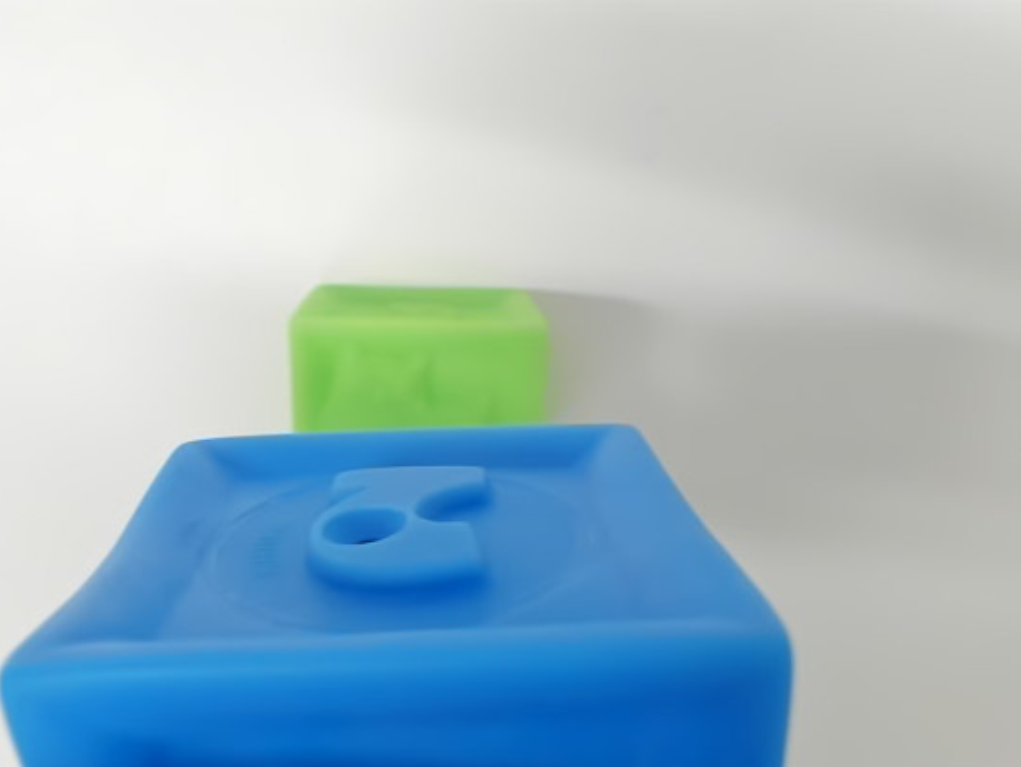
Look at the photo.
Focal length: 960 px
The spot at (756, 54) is 0.0 cm above the work surface.
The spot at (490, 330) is 4.9 cm above the work surface.
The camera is 24.8 cm above the work surface.
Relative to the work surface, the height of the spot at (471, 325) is 4.8 cm.
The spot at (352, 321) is 4.9 cm above the work surface.
